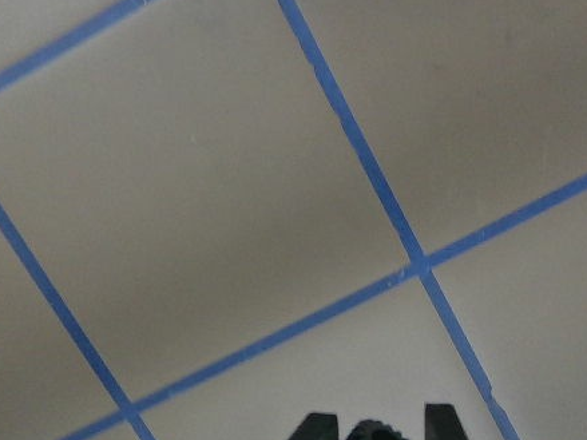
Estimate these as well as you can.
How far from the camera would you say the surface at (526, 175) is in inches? Roughly 16.0 inches from the viewpoint.
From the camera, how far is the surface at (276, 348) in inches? Estimated at 17.6 inches.
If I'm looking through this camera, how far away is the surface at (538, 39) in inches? Looks like 15.2 inches.
